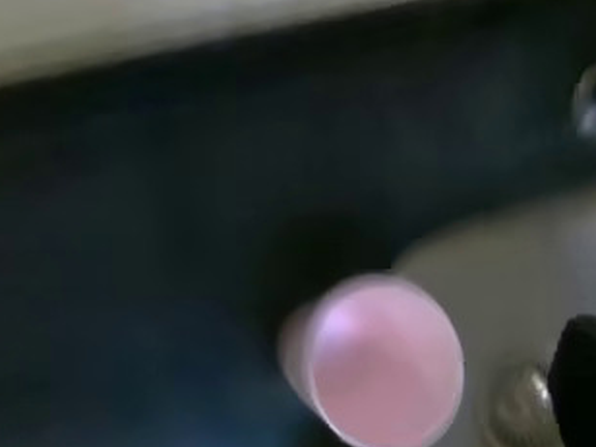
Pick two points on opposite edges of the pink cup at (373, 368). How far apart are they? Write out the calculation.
True size ≈ 7.2 cm
Edge pixels: (323, 419), (436, 306)
Size in pixels = √((436 − 323)² + (419 − 306)²) = 160 px
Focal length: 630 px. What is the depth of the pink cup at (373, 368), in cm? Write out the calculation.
Distance = focal length × true size / size in pixels = 630 × 7.2 / 160 = 28.4 cm
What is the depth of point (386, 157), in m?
0.399
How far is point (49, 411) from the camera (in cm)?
31.3
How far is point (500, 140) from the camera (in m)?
0.426
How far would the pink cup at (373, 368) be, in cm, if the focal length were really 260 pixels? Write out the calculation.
Distance = focal length × true size / size in pixels = 260 × 7.2 / 160 = 11.7 cm
